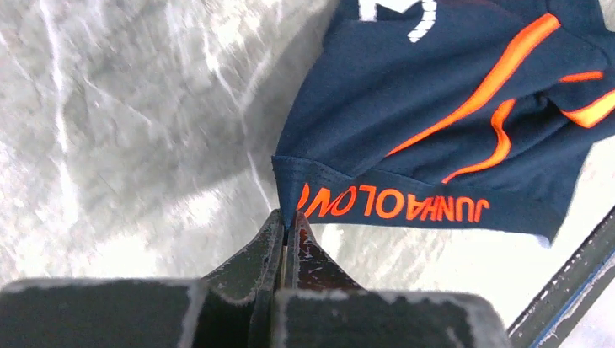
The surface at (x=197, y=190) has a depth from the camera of 7 inches.
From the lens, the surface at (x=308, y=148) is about 7 inches away.
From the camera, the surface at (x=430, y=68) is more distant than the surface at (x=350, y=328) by 6 inches.
